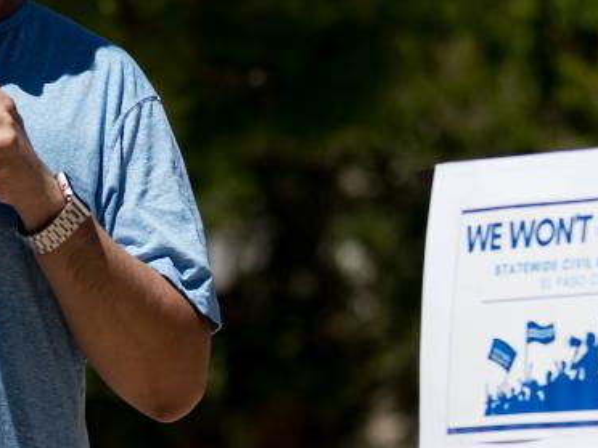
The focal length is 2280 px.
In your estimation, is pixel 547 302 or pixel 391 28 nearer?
pixel 547 302

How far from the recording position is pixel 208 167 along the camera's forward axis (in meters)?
11.5

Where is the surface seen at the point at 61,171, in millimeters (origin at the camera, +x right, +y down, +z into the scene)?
(-289, -65, 2774)

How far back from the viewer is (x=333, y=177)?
58.2 feet

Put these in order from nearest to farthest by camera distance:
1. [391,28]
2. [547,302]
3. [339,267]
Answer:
1. [547,302]
2. [391,28]
3. [339,267]

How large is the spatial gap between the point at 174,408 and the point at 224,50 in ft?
25.2

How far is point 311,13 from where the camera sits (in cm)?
1049

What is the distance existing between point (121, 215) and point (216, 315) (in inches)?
6.7

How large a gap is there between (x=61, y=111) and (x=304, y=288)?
595 inches

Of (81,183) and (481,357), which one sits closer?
(81,183)

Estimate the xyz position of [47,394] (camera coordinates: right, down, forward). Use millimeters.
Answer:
(-301, 204, 2732)

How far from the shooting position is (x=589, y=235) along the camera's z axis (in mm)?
3277

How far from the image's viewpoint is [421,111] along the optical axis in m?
16.0

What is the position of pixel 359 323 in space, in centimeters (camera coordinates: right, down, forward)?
(47, 78, 1797)

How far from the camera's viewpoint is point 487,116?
1580 cm

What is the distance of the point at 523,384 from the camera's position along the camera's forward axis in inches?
130

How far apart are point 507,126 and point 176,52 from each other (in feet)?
18.0

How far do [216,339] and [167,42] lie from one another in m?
6.13

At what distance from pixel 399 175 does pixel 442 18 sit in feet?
19.3

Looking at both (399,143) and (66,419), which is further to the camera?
(399,143)

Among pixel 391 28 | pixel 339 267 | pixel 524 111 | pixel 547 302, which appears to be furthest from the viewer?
pixel 339 267

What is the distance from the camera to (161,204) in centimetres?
281

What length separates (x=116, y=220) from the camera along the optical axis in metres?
2.81
